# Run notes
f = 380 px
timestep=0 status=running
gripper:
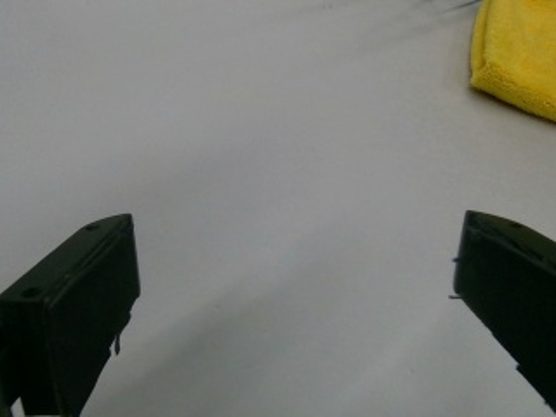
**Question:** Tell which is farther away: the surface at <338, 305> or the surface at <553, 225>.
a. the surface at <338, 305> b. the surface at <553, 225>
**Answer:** b

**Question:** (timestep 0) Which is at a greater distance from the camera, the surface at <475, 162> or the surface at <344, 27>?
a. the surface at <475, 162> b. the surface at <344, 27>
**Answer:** b

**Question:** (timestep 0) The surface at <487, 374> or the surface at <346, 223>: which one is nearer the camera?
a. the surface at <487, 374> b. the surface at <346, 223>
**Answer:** a

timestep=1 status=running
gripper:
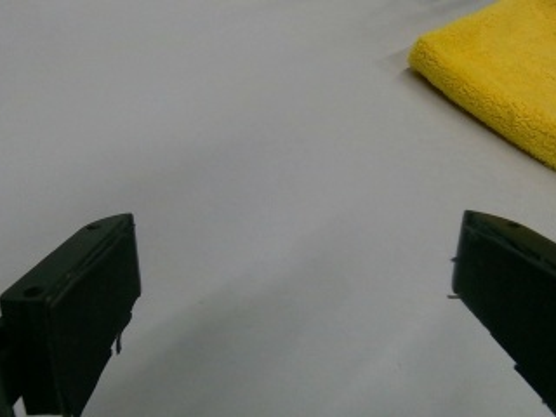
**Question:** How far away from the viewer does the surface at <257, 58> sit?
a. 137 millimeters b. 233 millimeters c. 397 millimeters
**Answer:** b

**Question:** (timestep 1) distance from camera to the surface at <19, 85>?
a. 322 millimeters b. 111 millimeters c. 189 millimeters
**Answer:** c

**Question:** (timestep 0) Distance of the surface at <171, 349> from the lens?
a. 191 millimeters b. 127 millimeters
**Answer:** b

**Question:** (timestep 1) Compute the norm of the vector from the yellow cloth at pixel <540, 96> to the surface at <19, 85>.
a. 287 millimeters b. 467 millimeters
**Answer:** a

